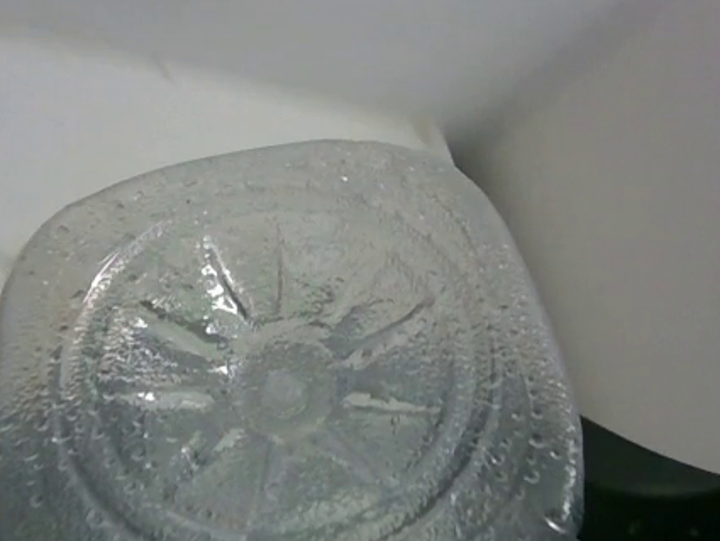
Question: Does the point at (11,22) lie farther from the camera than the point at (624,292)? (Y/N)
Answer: N.

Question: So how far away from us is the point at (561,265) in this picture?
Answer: I'd say 885mm.

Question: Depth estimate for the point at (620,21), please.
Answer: About 820mm from the camera.

